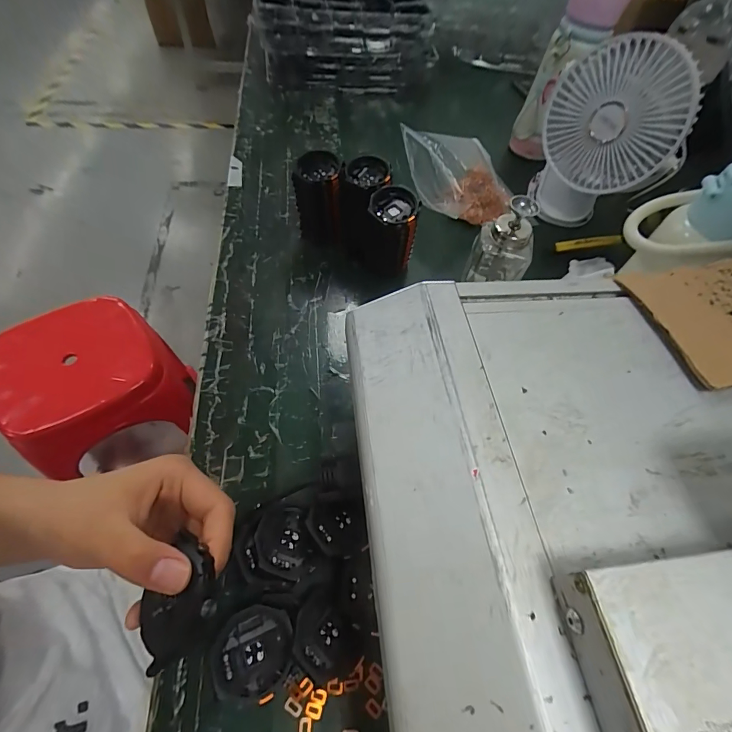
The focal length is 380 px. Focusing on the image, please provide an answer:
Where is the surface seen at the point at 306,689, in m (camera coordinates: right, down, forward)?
(-0.038, 0.206, 0.240)

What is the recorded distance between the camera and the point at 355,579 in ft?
0.842

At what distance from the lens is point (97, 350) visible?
0.727 meters

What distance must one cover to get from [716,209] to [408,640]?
0.403 meters

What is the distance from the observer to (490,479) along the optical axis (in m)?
0.177

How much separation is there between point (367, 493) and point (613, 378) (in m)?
0.153

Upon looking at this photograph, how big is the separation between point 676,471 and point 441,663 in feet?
0.474

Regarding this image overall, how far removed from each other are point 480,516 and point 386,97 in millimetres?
821

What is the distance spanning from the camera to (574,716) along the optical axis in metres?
0.133

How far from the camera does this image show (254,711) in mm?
233

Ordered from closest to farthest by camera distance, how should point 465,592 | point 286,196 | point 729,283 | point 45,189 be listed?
point 465,592, point 729,283, point 286,196, point 45,189

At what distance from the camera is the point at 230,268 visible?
44.0 centimetres

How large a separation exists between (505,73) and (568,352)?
2.881 ft

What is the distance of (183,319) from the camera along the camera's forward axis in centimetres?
147.8

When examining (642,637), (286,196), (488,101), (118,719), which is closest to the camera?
(642,637)

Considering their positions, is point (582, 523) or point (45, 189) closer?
point (582, 523)

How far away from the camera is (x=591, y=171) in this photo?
1.510 feet

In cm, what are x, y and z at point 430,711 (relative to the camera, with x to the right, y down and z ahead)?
(2.5, 13.3, 14.6)

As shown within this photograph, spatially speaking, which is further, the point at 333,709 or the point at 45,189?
the point at 45,189

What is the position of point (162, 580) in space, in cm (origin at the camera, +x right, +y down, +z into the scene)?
(-9.4, 9.9, 17.4)

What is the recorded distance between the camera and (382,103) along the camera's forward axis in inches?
29.67

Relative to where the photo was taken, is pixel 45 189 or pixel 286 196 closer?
pixel 286 196

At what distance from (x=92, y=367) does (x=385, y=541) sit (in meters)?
0.754
